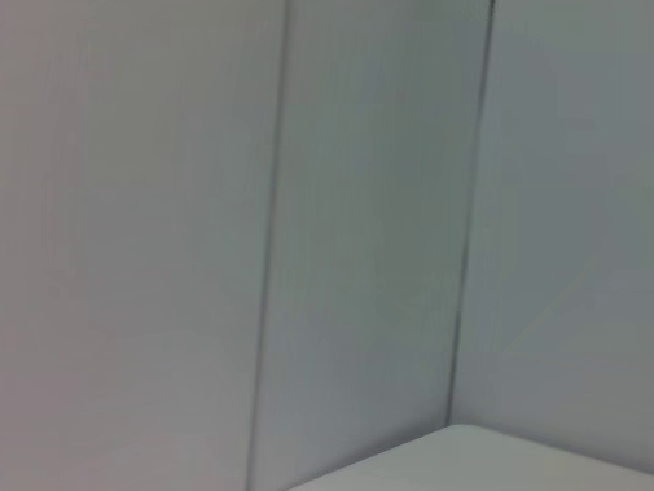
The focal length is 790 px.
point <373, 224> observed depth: 73.0 cm
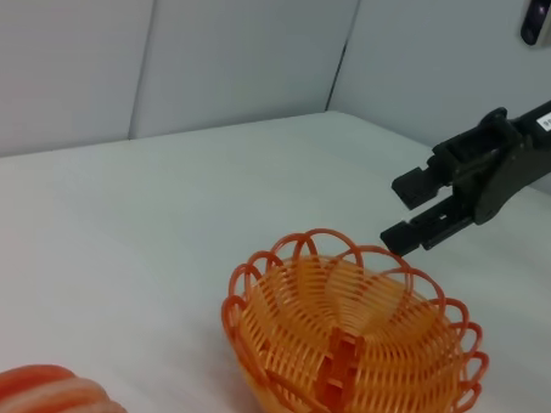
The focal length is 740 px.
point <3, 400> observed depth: 24.0 cm
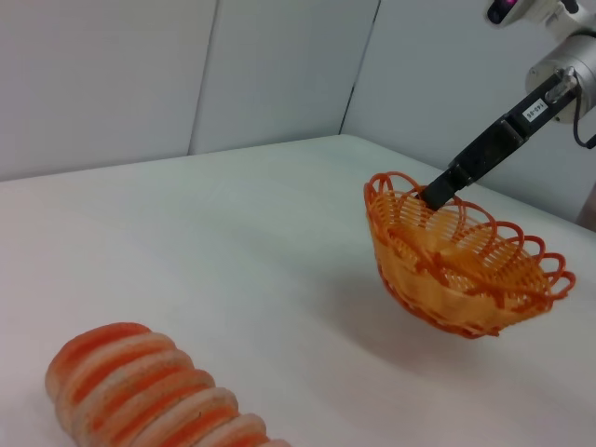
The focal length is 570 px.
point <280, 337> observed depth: 34.8 cm
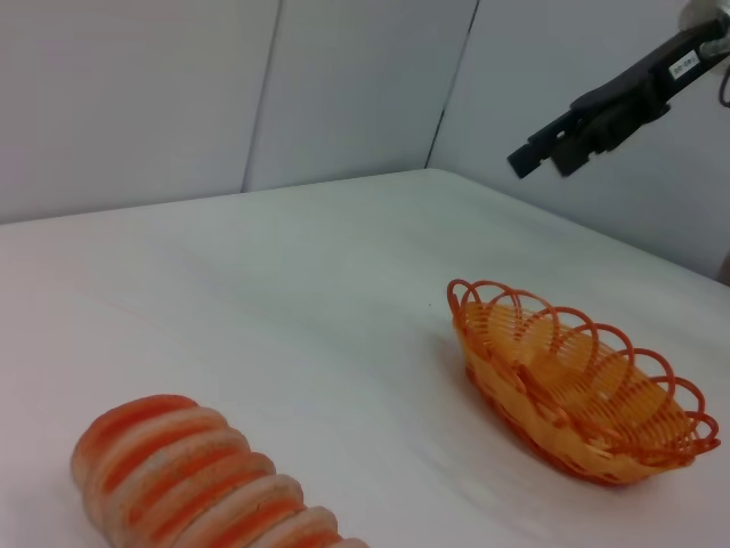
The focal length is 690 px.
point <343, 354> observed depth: 40.4 cm
